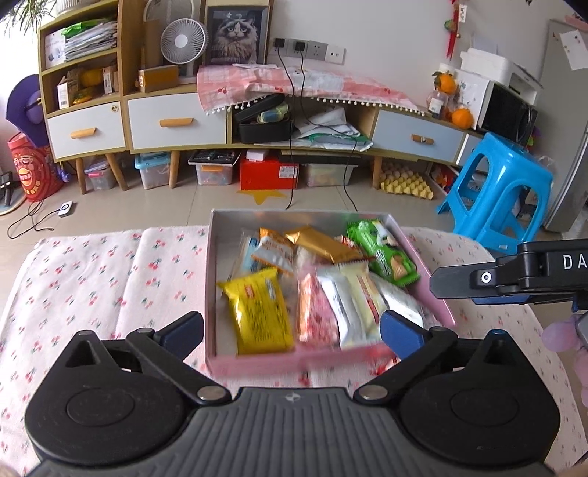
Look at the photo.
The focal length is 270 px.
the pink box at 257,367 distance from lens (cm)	20.7
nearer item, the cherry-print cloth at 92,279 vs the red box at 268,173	cherry-print cloth
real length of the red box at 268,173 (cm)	22.7
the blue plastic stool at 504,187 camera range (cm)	70.8
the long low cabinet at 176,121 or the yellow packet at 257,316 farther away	long low cabinet
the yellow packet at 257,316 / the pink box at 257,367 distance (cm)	4.9
